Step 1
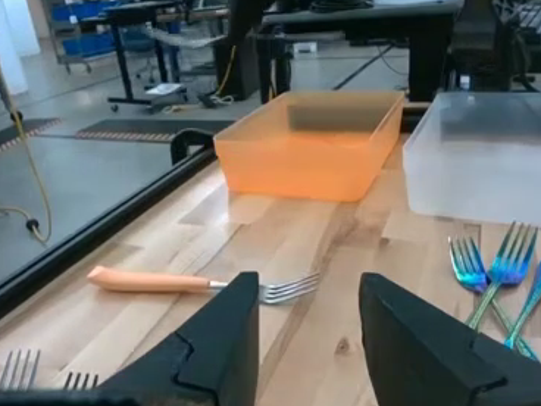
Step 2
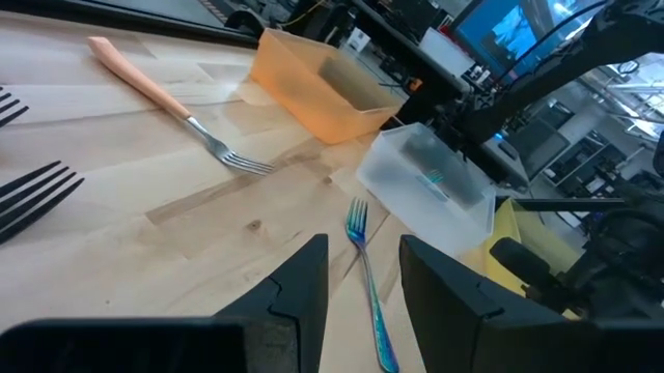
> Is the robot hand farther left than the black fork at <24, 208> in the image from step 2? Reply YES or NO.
NO.
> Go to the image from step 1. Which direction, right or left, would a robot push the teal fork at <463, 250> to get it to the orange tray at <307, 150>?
Left.
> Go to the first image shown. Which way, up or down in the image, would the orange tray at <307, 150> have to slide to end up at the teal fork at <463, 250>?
Down.
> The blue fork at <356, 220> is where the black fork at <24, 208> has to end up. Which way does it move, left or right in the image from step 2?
Right.
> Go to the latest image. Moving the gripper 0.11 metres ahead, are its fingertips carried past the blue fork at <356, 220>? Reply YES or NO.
NO.
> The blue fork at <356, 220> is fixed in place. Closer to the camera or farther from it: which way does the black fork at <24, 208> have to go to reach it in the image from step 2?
Farther.
